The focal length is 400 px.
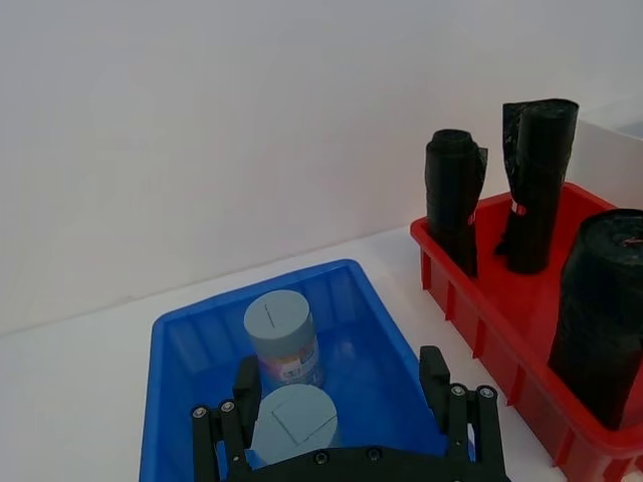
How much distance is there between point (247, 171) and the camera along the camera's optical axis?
409 millimetres

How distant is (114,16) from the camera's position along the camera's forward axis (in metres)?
0.315

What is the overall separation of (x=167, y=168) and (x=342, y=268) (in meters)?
0.199

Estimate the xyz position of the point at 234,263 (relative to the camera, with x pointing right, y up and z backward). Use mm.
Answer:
(-103, -33, -462)

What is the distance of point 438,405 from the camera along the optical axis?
0.156m

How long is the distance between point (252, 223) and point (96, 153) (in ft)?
0.540

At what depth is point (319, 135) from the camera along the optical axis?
0.410 meters

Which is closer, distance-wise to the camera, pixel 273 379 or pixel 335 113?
pixel 273 379

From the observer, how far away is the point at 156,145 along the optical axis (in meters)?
0.373

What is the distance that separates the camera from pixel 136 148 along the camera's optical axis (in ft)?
1.213

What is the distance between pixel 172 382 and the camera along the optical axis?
28.2 centimetres

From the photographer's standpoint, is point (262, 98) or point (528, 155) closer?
point (528, 155)

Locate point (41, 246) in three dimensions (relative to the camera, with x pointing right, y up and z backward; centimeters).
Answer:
(-28.2, -1.1, -39.3)

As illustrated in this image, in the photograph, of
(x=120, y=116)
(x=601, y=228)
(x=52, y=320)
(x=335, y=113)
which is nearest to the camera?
(x=601, y=228)

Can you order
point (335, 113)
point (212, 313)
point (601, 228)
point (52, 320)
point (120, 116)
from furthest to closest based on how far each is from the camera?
point (52, 320) → point (335, 113) → point (120, 116) → point (212, 313) → point (601, 228)

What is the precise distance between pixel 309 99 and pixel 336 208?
0.127 metres

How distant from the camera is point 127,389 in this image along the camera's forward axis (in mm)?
352

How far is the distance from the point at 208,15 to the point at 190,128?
3.87 inches

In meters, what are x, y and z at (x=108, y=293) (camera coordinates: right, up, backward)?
(-0.240, -0.065, -0.438)

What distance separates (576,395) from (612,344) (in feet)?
0.166

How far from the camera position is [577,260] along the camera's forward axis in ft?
0.626

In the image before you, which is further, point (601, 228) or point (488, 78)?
point (488, 78)

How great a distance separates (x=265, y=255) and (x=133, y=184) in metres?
0.162
